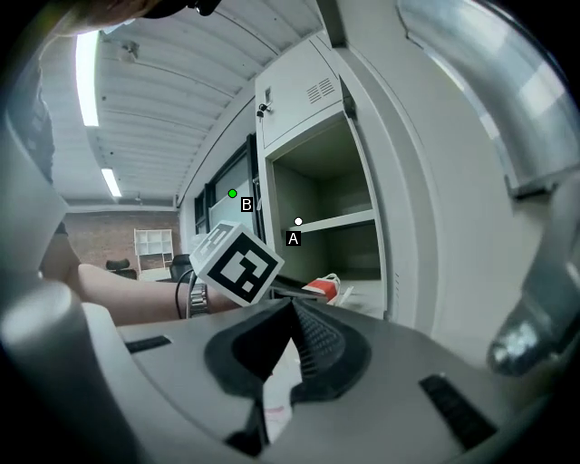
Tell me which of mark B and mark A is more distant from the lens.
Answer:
mark B
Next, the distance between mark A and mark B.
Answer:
1916 mm
